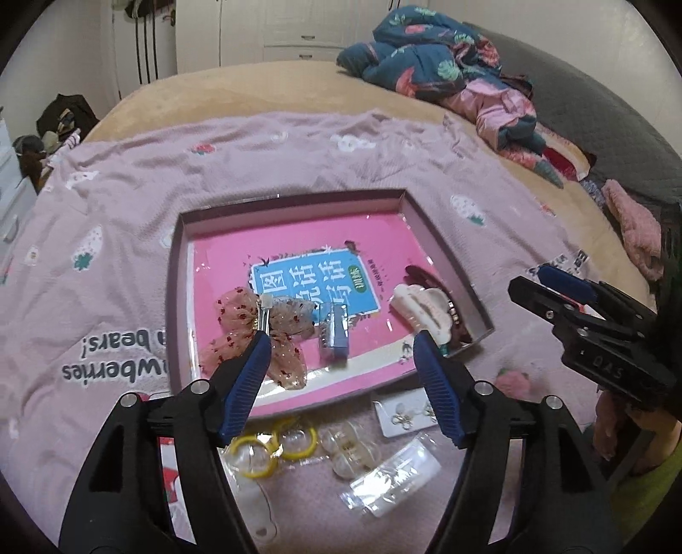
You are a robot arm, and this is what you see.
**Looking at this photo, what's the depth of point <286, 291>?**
Point <286, 291> sits about 0.262 m away.

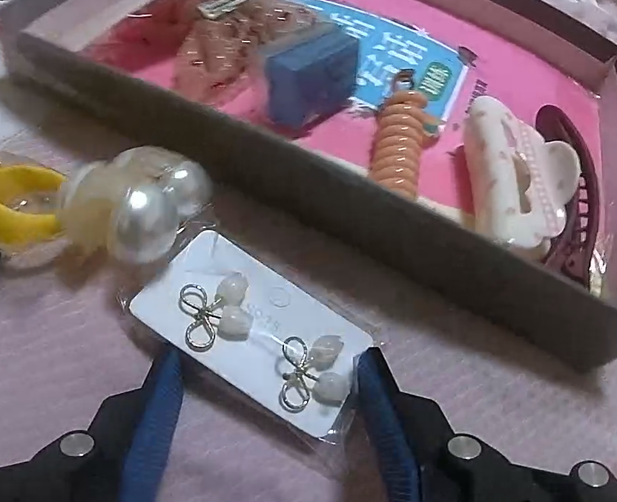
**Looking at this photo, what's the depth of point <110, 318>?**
Point <110, 318> sits about 0.125 m away.

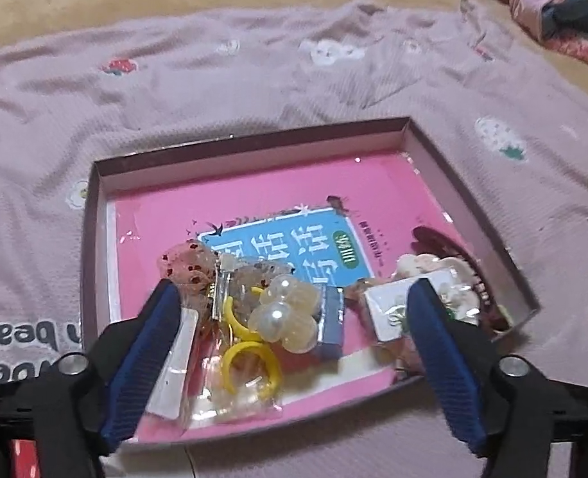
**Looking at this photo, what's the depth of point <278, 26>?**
Point <278, 26> sits about 0.516 m away.

